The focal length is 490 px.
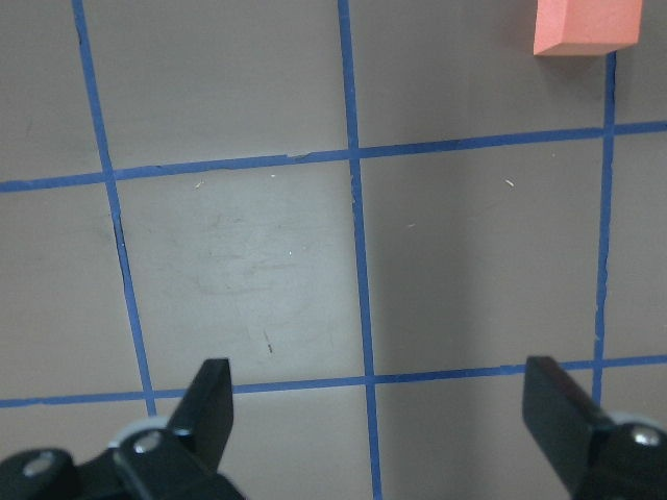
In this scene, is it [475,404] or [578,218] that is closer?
[578,218]

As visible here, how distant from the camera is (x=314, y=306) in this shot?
50.1 centimetres

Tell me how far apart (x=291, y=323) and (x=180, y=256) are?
130 millimetres

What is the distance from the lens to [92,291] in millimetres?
499

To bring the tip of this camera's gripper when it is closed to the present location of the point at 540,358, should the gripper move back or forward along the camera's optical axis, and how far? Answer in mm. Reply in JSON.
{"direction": "back", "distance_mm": 20}

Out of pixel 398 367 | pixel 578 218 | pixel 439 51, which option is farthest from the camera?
pixel 398 367

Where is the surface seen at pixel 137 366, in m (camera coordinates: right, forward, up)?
(-0.218, 0.519, -0.126)

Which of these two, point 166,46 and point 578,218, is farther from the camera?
point 578,218

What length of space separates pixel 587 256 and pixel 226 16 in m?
0.413

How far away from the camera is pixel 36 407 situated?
53.2 centimetres

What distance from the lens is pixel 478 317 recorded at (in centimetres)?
50.2

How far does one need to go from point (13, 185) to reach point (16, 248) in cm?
6.3

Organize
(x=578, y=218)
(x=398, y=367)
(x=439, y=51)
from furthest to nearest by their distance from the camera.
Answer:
1. (x=398, y=367)
2. (x=578, y=218)
3. (x=439, y=51)

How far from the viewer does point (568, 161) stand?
46.4 centimetres

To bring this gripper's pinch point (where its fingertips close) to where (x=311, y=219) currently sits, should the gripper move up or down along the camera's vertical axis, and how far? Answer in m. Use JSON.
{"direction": "up", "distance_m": 0.067}

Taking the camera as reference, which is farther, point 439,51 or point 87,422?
point 87,422

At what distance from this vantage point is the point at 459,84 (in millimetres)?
448

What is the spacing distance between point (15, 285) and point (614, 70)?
2.038ft

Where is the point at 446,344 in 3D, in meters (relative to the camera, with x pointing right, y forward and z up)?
(0.109, 0.509, -0.100)

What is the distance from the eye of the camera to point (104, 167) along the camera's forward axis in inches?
18.46

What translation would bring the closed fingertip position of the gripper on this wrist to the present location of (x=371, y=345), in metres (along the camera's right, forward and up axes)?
(0.019, 0.351, -0.063)

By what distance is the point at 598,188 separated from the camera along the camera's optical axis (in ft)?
1.539

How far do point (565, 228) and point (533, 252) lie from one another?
0.038m

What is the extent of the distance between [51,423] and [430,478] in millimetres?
426

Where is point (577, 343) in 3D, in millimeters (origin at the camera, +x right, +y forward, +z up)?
(246, 507, -99)

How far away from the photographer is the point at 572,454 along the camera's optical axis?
0.371 feet

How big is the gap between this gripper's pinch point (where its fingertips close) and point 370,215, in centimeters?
32.7
